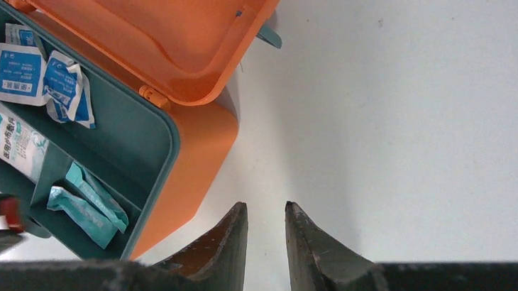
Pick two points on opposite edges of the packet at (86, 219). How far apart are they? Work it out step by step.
Actual size ≈ 7.3 cm
Edge pixels: (50, 192), (112, 238)
Size in the image = sqrt((112 - 50)^2 + (238 - 192)^2) = 77 px
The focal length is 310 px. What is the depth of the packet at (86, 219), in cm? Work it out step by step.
Distance from the camera = focal length * actual size / size in the image = 310 * 7.3 / 77 = 29.4 cm
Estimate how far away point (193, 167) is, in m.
0.259
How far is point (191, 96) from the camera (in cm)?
21.7
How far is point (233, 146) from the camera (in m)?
0.340
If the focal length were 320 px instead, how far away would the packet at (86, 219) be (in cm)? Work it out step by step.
Distance from the camera = focal length * actual size / size in the image = 320 * 7.3 / 77 = 30.3 cm
